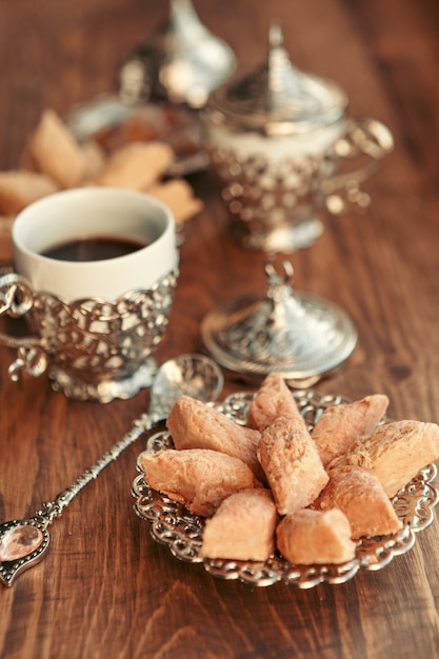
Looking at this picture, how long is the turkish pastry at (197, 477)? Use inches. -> 1.6 in
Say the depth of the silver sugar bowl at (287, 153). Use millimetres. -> 617 mm
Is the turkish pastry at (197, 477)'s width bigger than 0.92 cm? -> Yes
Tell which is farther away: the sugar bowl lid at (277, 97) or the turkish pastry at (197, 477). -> The sugar bowl lid
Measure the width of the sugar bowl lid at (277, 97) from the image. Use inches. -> 2.5 in
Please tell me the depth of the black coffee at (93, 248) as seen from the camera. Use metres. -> 0.558 m
